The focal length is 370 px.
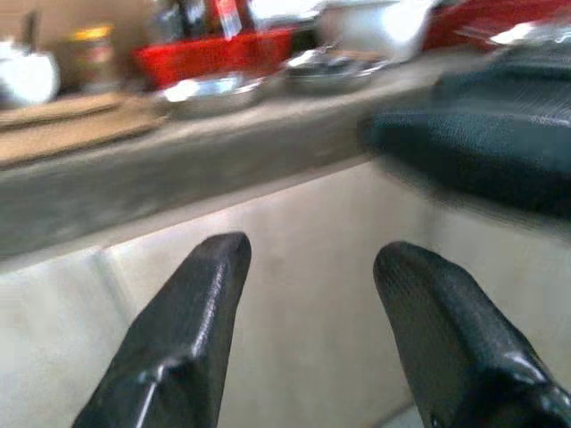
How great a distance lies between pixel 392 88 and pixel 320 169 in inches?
6.56

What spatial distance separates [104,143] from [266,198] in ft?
0.643

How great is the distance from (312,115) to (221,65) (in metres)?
0.338

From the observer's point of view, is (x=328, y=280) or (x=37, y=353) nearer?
(x=37, y=353)

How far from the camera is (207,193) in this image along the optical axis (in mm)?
433

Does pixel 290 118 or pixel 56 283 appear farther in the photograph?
pixel 290 118

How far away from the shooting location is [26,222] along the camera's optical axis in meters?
0.353

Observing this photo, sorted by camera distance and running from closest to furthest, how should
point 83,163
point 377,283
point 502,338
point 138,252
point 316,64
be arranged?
point 502,338, point 377,283, point 83,163, point 138,252, point 316,64

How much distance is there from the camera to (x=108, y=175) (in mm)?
373

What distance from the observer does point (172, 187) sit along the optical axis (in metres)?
0.409

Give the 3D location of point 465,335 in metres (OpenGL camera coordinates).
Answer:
(0.030, -0.021, -0.062)

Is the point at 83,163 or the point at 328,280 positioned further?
the point at 328,280

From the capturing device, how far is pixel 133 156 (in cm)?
38.2

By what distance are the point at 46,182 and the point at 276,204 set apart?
256mm

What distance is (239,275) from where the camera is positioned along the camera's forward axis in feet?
0.294

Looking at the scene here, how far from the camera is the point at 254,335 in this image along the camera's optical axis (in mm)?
551

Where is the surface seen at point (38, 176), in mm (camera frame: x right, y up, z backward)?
(-239, 34, -347)

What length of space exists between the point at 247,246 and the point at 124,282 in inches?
14.65

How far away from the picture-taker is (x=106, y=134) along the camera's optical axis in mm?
392

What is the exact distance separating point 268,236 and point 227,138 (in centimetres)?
14.7

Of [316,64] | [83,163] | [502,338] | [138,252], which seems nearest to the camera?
[502,338]

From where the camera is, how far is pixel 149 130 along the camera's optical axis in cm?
42.2

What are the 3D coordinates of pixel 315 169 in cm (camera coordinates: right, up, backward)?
(3.7, 5.7, -49.7)
